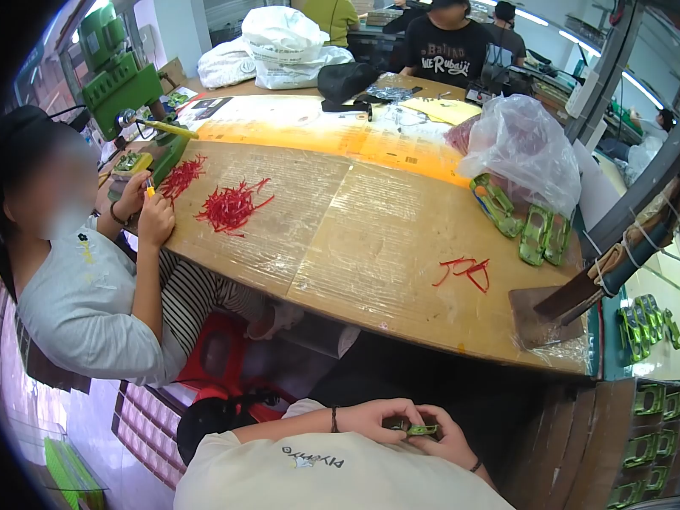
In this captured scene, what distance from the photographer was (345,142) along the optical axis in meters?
0.554

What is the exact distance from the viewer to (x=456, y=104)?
25.84 inches

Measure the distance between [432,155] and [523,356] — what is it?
0.440 m

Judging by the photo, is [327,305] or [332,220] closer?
[327,305]

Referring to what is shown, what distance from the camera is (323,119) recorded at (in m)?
0.615

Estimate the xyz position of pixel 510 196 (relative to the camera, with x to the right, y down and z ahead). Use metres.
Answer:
(0.312, -0.112, 0.401)

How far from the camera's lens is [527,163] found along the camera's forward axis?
0.246 meters

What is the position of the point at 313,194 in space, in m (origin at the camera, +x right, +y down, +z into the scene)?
(-0.050, -0.113, 0.479)

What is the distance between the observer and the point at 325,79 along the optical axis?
64.5cm

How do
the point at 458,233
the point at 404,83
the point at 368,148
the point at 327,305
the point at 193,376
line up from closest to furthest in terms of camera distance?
the point at 327,305, the point at 458,233, the point at 368,148, the point at 193,376, the point at 404,83

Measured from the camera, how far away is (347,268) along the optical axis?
39.8cm

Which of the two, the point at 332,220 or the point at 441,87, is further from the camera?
the point at 441,87

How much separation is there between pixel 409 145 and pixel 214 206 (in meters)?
0.434

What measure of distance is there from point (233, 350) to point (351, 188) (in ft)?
2.906

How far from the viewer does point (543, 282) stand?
0.354 metres

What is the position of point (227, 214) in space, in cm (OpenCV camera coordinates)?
(-21.3, -7.5, 45.5)

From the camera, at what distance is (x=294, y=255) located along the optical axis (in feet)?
1.370

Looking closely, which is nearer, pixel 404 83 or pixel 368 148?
pixel 368 148

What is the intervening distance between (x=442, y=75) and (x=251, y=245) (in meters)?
1.075

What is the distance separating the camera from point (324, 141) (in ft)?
1.841

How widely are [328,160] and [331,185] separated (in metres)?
0.075

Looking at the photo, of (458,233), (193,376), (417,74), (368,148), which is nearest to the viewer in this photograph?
(458,233)

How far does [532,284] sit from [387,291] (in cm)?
25.7
